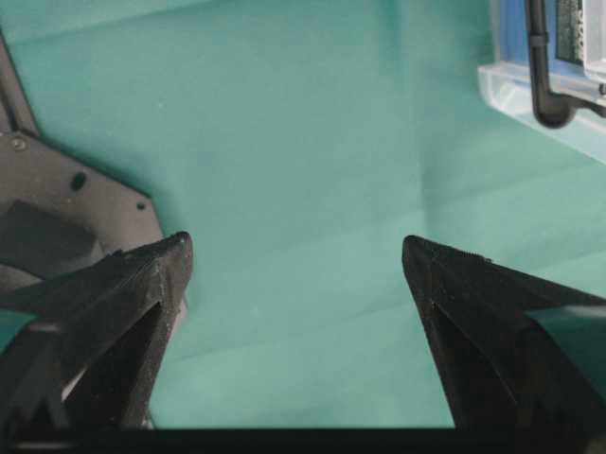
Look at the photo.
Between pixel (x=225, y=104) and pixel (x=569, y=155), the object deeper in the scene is pixel (x=569, y=155).
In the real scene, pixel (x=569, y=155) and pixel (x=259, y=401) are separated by thirty centimetres, point to point.
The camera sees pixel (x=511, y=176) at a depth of forty-four centimetres.
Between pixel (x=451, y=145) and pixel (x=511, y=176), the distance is six centimetres.
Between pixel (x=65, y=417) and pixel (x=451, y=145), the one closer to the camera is pixel (x=65, y=417).
